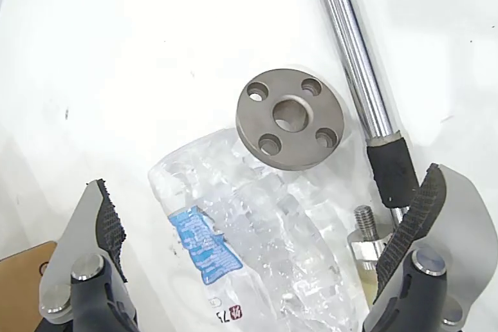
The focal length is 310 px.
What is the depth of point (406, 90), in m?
0.148
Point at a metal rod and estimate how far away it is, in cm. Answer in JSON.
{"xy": [354, 56], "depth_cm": 14.6}
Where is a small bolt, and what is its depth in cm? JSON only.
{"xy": [367, 236], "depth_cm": 16.0}
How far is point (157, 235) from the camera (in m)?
0.270
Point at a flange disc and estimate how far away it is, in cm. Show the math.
Location: (289, 123)
Edges: (245, 87), (332, 152)
Size in pixels = √((332 - 245)² + (152 - 87)²) = 109 px
Physical size ≈ 5.6 cm
Depth = focal length × physical size / size in pixels = 310 × 5.6 / 109 = 15.9 cm
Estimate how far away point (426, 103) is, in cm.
14.5
